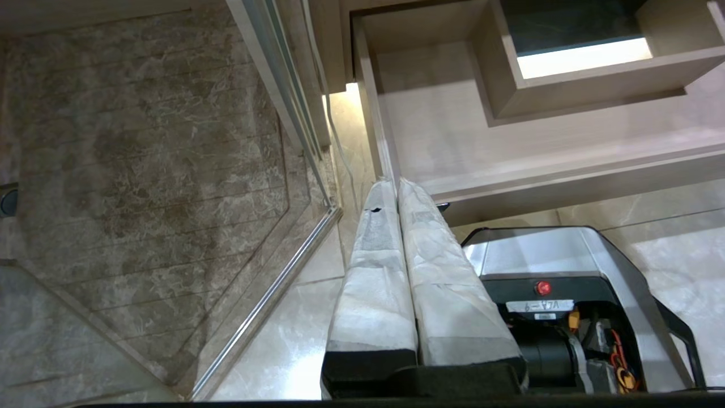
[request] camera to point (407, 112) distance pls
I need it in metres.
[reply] ~0.778 metres
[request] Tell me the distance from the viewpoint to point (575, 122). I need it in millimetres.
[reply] ~774 millimetres
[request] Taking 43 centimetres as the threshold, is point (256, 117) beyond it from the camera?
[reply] yep
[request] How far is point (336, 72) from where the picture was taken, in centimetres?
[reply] ~78.2 centimetres
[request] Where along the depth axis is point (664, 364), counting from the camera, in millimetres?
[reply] ~669 millimetres
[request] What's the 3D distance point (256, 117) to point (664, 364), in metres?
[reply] ~1.091 metres
